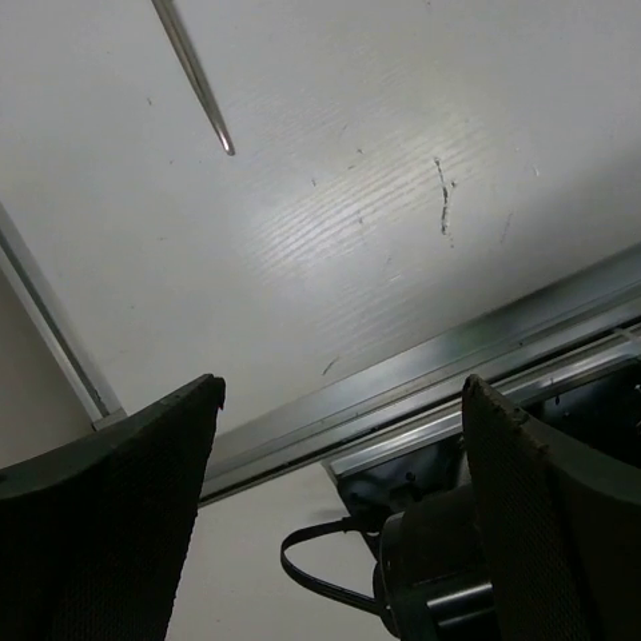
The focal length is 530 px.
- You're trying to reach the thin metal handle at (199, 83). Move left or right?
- With respect to the fingers, the thin metal handle at (199, 83) is located on the left.
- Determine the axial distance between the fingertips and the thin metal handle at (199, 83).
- The gripper's remaining advance to be level with the thin metal handle at (199, 83) is 219 mm.
